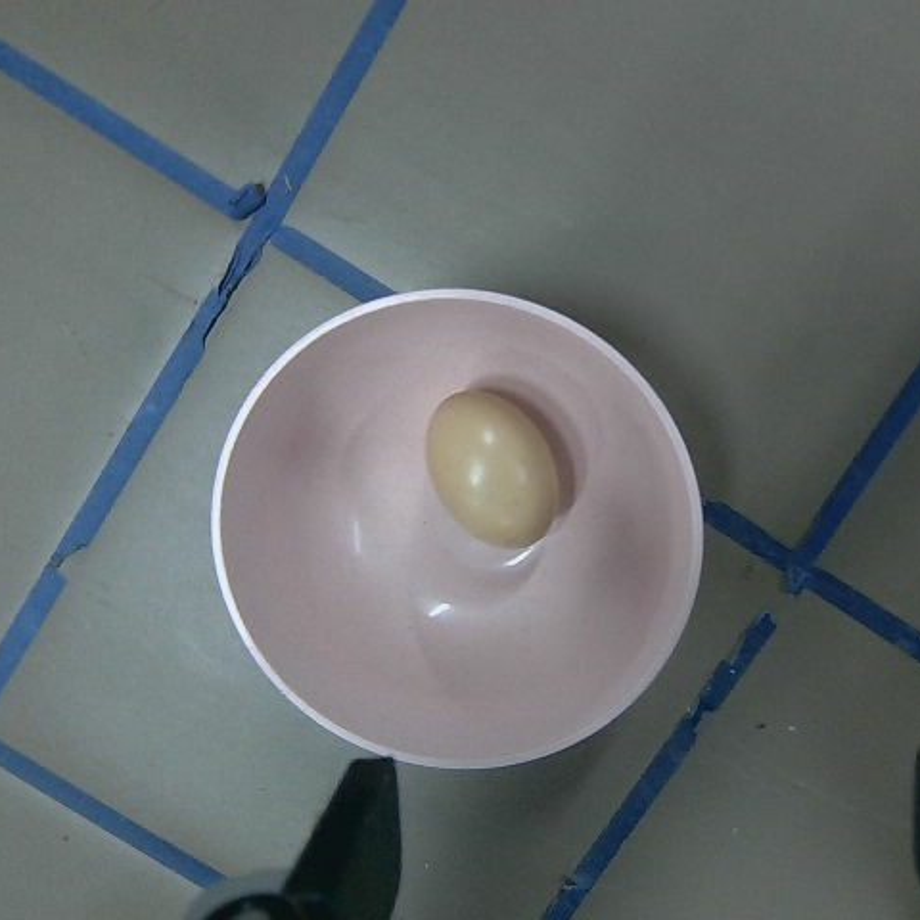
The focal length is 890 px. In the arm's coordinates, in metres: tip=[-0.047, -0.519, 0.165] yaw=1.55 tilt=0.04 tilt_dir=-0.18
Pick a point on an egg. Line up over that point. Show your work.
Egg: at (489, 455)
Spot straight below the gripper: (620, 562)
Error right in the image ≈ -0.044 m
Error up in the image ≈ 0.040 m
Image right, in the arm's axes = (cos(yaw), sin(yaw)) = (cos(1.55), sin(1.55)) = (0.021, 1.000)
Image up, in the arm's axes = (-sin(yaw), cos(yaw)) = (-1.000, 0.021)
Move = error right × image right + error up × image up = -0.044 × (0.021, 1.000) + 0.040 × (-1.000, 0.021) = (-0.041, -0.043) m
Target = tip + move = (-0.047, -0.519) + (-0.041, -0.043) = (-0.088, -0.562) m
Length of the move = √((-0.041)² + (-0.043)²) = 0.059 m
Lined up to begin with (within 0.02 m)? 0.059 ≥ 0.02, so no
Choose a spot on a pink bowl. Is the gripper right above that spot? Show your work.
Pink bowl: at (437, 646)
Spot straight below the gripper: (620, 562)
Error right in the image ≈ -0.063 m
Error up in the image ≈ -0.025 m
Image right, in the arm's axes = (cos(yaw), sin(yaw)) = (cos(1.55), sin(1.55)) = (0.021, 1.000)
Image up, in the arm's axes = (-sin(yaw), cos(yaw)) = (-1.000, 0.021)
Move = error right × image right + error up × image up = -0.063 × (0.021, 1.000) + (-0.025) × (-1.000, 0.021) = (0.024, -0.064) m
Target = tip + move = (-0.047, -0.519) + (0.024, -0.064) = (-0.023, -0.583) m
Length of the move = √(0.024² + (-0.064)²) = 0.068 m
Lined up (within 0.02 m)? 0.068 ≥ 0.02, so no
